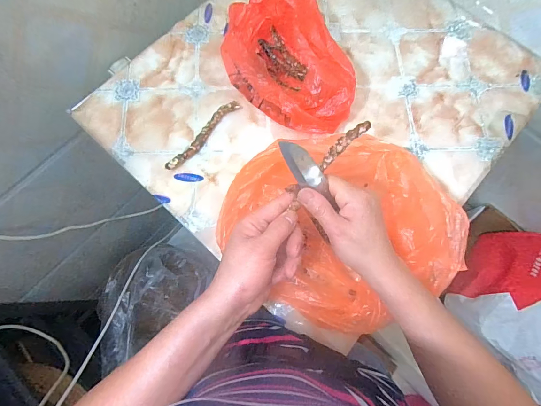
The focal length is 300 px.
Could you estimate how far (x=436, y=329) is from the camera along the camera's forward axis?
0.911 feet

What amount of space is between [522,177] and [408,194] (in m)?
0.514

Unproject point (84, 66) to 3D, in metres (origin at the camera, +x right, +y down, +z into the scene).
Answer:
(-0.292, -0.214, 0.477)

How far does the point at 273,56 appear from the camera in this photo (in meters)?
0.458

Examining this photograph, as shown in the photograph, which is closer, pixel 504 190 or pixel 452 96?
pixel 452 96

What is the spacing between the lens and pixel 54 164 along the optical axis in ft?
1.885

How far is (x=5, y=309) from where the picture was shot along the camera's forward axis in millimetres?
716

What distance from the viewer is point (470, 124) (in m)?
0.446

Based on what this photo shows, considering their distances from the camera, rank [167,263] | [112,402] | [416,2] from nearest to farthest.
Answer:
[112,402]
[416,2]
[167,263]

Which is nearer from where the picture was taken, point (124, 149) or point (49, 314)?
point (124, 149)

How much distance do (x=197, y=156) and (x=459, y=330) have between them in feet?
1.198

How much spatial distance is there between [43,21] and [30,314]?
71.7 cm

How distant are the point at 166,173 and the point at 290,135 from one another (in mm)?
180

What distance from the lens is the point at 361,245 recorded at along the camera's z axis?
0.287m

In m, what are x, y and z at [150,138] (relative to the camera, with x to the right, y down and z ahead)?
(-0.172, -0.093, 0.437)

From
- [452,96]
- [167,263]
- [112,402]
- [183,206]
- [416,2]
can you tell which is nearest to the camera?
[112,402]

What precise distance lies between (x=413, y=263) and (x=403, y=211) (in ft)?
0.214

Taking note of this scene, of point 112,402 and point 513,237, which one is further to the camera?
point 513,237

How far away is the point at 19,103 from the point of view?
0.438 metres

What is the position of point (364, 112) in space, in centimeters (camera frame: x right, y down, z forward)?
(13.8, -13.4, 44.9)

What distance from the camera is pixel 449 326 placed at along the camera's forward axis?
0.935 ft

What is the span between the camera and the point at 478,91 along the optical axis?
18.06 inches

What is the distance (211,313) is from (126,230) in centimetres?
78.8
